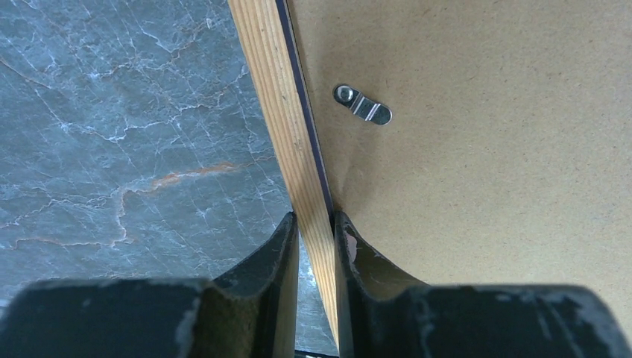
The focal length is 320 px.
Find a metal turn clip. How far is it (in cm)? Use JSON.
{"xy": [370, 110], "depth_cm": 12.5}
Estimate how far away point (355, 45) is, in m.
0.113
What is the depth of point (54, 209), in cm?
19.8
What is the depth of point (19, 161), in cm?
17.7
